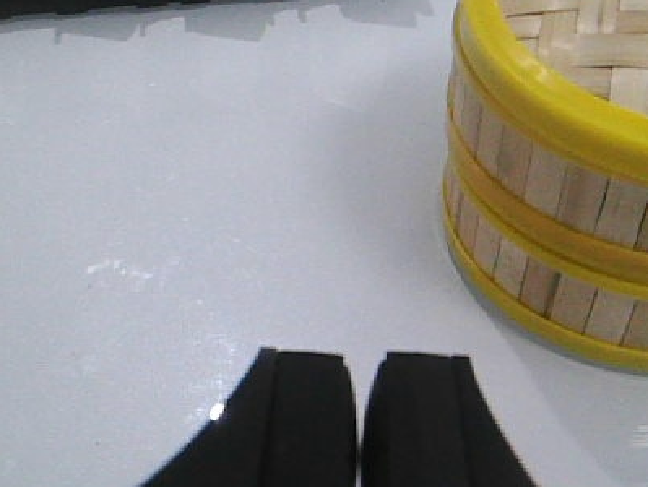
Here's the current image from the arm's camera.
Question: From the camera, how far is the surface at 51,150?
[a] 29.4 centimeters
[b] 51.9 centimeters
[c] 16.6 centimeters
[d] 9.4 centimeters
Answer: [b] 51.9 centimeters

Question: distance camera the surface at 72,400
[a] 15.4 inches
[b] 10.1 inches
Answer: [a] 15.4 inches

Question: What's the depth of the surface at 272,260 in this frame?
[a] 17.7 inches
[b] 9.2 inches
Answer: [a] 17.7 inches

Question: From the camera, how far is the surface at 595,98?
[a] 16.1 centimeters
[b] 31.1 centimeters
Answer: [b] 31.1 centimeters

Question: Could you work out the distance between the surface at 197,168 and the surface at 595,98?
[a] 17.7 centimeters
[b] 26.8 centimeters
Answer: [b] 26.8 centimeters

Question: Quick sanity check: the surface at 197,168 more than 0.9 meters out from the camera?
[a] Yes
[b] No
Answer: [b] No

